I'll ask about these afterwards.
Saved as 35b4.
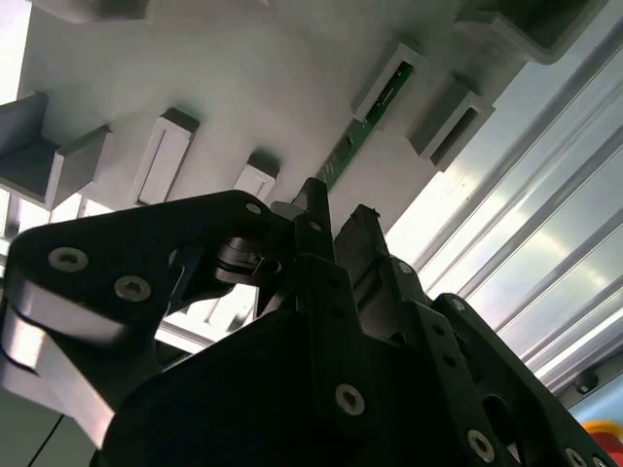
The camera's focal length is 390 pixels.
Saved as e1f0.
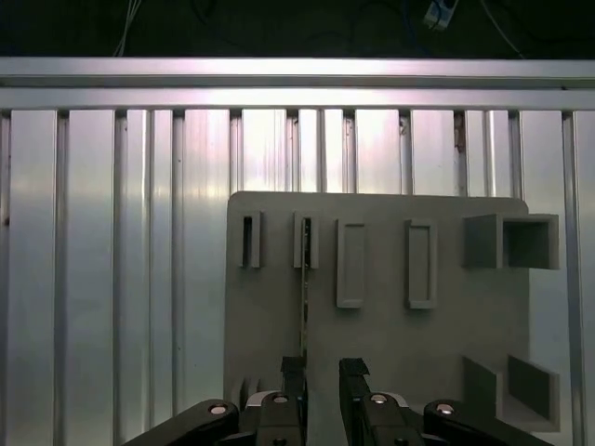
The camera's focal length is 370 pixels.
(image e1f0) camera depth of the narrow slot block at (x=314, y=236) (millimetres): 226
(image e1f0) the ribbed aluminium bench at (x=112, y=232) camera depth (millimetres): 251
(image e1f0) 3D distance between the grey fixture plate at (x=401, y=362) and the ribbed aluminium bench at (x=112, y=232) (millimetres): 215
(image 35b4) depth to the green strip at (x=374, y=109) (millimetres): 172
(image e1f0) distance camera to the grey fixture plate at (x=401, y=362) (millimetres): 246
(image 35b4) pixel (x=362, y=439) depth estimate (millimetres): 60
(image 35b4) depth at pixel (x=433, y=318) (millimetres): 97
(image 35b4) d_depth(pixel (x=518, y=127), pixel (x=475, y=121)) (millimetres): 28
